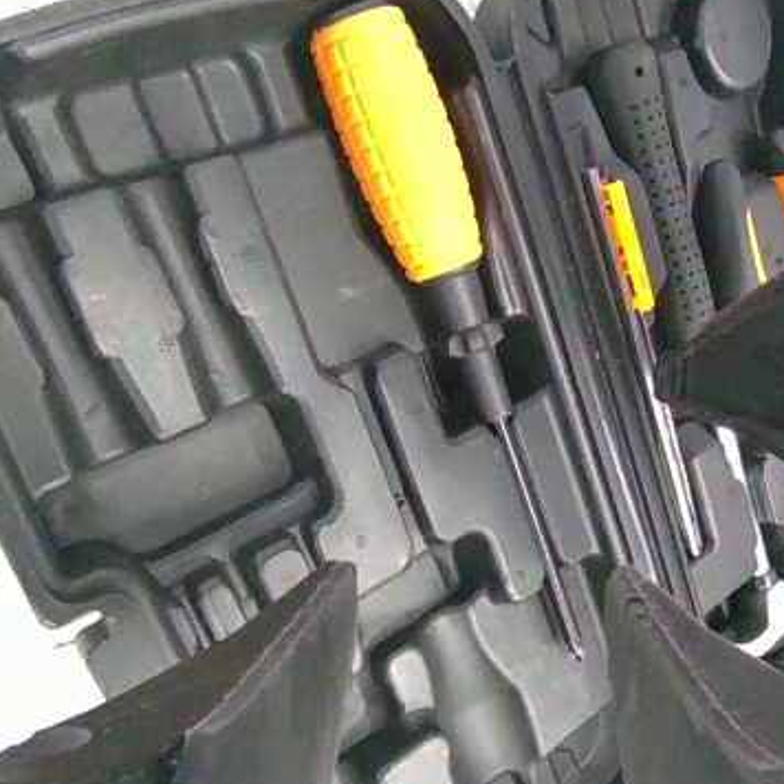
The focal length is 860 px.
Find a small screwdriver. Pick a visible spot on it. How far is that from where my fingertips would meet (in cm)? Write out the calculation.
Where the fingertips would meet: at (476, 584), depth: about 14.9 cm
Small screwdriver: at (377, 84), depth: about 19.7 cm
Forward = object depth - fingertip depth = 19.7 - 14.9 = 4.8 cm
Right of the fingertips: about -2.4 cm
Down from the fingertips: about -10.9 cm
Distance = sqrt(forward^2 + right^2 + down^2) = sqrt(4.8^2 + (-2.4)^2 + (-10.9)^2) = 12.1 cm
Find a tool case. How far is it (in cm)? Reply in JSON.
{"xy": [201, 404], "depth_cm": 18.8}
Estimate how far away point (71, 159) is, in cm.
18.0
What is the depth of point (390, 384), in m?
0.213
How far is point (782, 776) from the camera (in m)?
0.062
